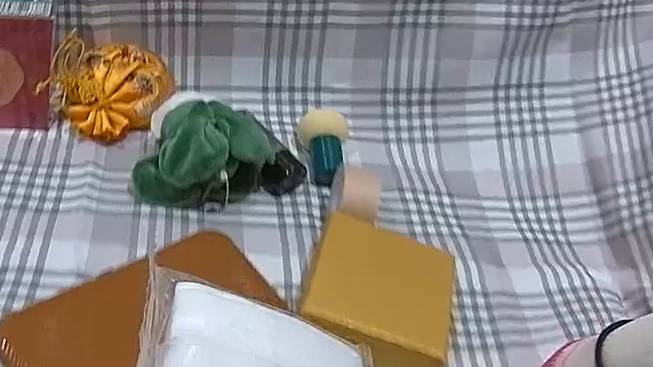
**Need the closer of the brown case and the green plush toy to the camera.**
The brown case, I think.

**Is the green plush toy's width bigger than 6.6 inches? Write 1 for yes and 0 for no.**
0

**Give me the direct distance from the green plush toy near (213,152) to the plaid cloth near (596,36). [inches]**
About 13.6 inches apart.

